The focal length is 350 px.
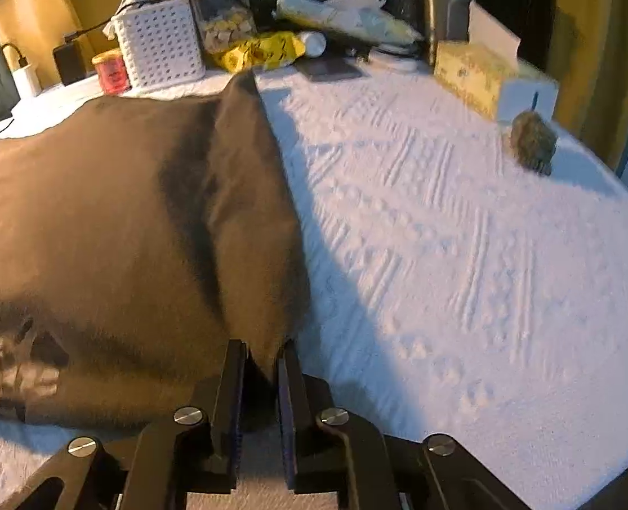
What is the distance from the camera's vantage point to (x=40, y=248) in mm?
172

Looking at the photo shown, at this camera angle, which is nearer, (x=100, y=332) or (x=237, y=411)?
(x=237, y=411)

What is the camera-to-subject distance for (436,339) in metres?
0.149

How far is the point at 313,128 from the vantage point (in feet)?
0.913

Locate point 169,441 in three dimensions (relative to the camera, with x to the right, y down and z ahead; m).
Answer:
(-0.030, 0.042, 0.063)

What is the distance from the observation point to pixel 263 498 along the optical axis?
10.5 centimetres

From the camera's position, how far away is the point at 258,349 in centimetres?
13.1

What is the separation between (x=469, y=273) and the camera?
0.571ft

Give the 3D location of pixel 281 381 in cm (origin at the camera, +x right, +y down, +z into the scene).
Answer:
(-0.9, 3.7, 9.7)

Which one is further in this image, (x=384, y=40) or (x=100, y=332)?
(x=384, y=40)

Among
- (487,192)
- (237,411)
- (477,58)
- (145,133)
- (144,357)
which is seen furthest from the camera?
(477,58)

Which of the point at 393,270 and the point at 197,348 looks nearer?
the point at 197,348

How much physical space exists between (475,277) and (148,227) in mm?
183

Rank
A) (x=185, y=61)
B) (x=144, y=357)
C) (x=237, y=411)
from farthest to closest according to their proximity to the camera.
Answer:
(x=185, y=61)
(x=144, y=357)
(x=237, y=411)

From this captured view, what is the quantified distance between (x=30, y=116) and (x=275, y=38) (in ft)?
1.273

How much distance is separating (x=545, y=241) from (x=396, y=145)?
0.133 metres

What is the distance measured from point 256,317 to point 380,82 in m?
0.319

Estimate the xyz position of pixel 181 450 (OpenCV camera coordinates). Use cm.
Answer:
(-2.8, 4.4, 6.4)

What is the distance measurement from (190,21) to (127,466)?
43.7 centimetres

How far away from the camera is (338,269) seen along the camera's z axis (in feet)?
0.580

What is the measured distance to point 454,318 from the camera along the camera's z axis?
0.157 m

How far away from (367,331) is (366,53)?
38.6 centimetres

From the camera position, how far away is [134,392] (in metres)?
0.120
